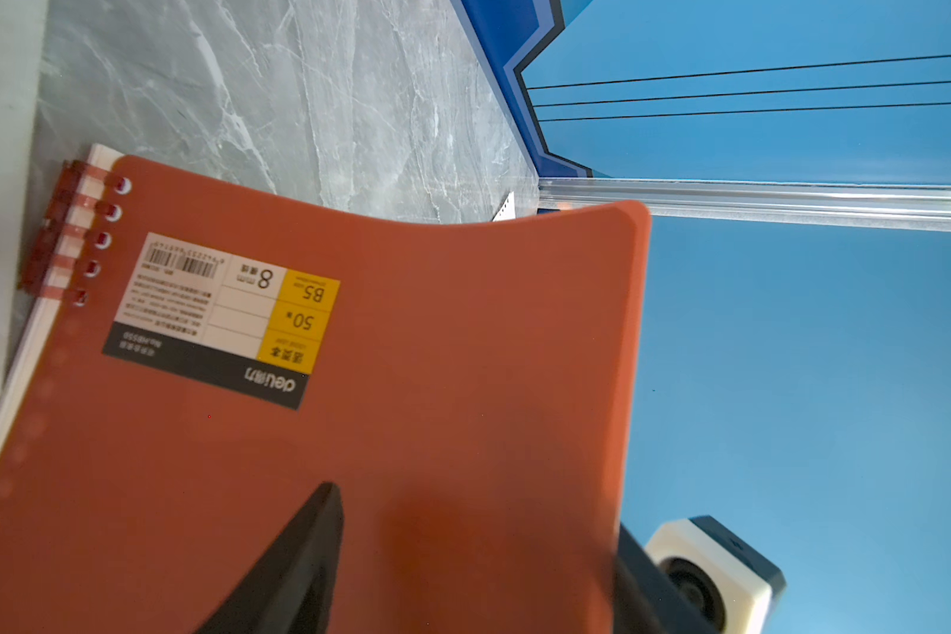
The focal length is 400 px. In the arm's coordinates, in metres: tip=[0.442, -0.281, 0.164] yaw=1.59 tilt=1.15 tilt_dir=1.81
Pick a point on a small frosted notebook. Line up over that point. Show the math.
Small frosted notebook: pixel (264, 345)
Spot straight below the gripper: (115, 376)
Offset right in the picture: about 0.002 m
Offset up in the picture: about 0.026 m
Picture right, in the arm's axes = (cos(yaw), sin(yaw)) = (cos(1.59), sin(1.59)) = (-0.019, 1.000)
Picture up, in the arm's axes = (-sin(yaw), cos(yaw)) = (-1.000, -0.019)
Move = offset right * picture right + offset up * picture up = 0.002 * (-0.019, 1.000) + 0.026 * (-1.000, -0.019) = (-0.026, 0.002) m
Goal = tip + move = (0.442, -0.281) + (-0.026, 0.002) = (0.416, -0.279) m
Length of the move = sqrt((-0.026)^2 + 0.002^2) = 0.026 m
Lined up to begin with (within 0.02 m)? 0.026 >= 0.02, so no
